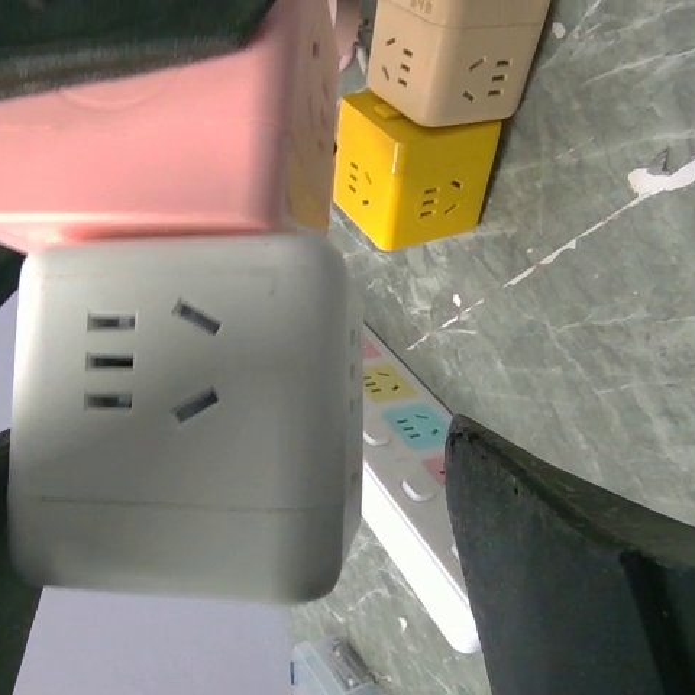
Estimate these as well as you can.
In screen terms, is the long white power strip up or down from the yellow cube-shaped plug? down
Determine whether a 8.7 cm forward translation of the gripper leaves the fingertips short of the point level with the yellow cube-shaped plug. yes
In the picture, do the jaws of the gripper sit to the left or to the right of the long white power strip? left
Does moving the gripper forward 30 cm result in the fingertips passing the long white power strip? yes
